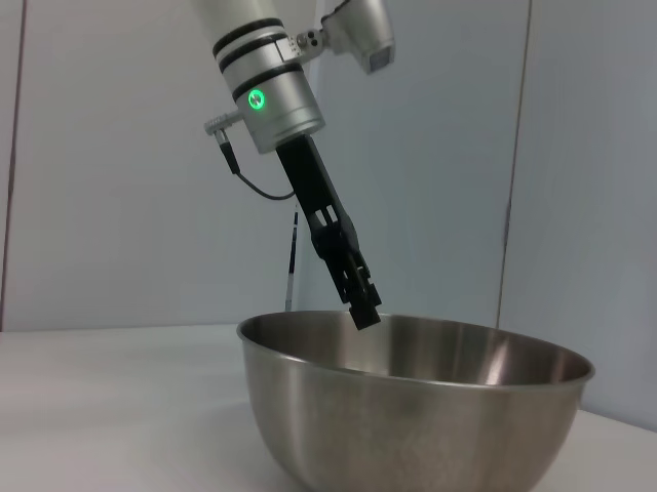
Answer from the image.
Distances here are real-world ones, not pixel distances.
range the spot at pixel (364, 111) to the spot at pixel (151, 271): 37 cm
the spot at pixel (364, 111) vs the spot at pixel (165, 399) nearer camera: the spot at pixel (165, 399)
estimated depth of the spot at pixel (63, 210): 76 cm
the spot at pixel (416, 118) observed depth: 82 cm
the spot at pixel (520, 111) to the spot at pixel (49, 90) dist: 55 cm
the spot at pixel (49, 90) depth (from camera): 74 cm
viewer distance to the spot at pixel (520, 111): 71 cm
